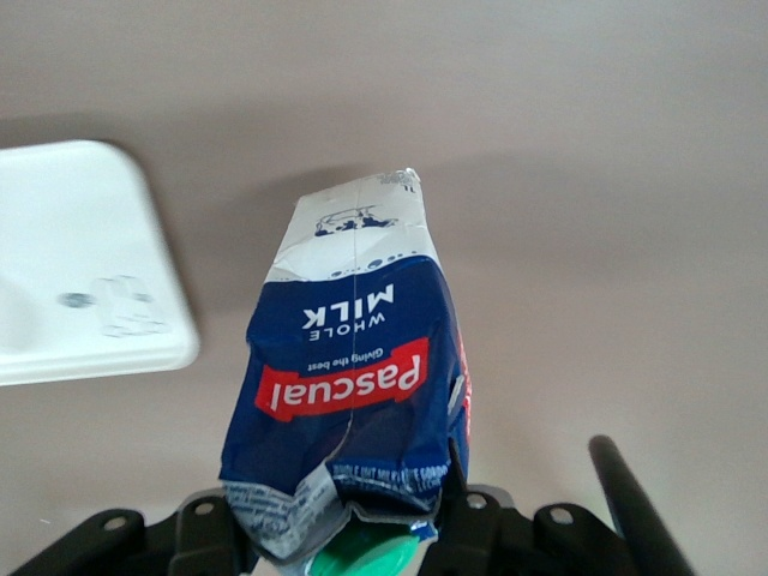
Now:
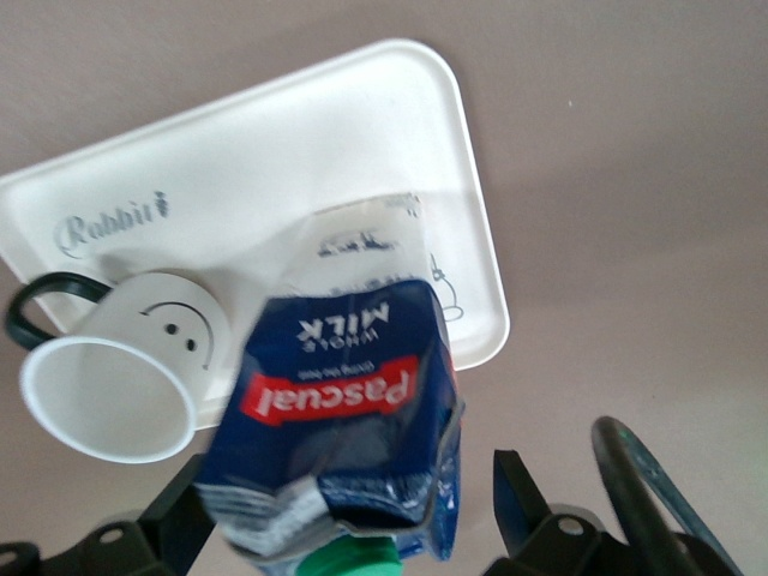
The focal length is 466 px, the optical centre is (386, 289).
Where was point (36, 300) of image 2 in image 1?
out of view
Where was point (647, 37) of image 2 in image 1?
[270, 166]
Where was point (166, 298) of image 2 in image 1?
out of view
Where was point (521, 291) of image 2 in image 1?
[210, 320]
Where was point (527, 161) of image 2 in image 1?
[201, 231]
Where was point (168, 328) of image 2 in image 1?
out of view
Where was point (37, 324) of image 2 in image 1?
out of view
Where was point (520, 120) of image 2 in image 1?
[192, 203]
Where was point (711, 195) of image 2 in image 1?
hidden
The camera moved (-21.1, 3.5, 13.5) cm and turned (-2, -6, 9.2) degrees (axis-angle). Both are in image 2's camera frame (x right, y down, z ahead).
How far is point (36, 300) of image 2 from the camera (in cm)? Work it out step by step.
In image 1: out of view, so can't triangulate
Estimated depth: about 32.4 cm
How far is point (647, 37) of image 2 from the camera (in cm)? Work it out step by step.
In image 1: (270, 166)
Lens distortion: small
With the camera's turn undone = (270, 166) rotated by (2, 6, -9.2) degrees = (301, 168)
Disparity in x = 301 - 647 = -346 px
Pixels from centre = 301 - 386 = -85 px
Depth = (focal length * move right - pixels from centre * move ahead) / disparity = (466 * (-21.1) - (-85) * 13.5) / (-346) = (-9832.6 - (-1147.5)) / (-346) = -8685.1 / (-346) = 25.1 cm
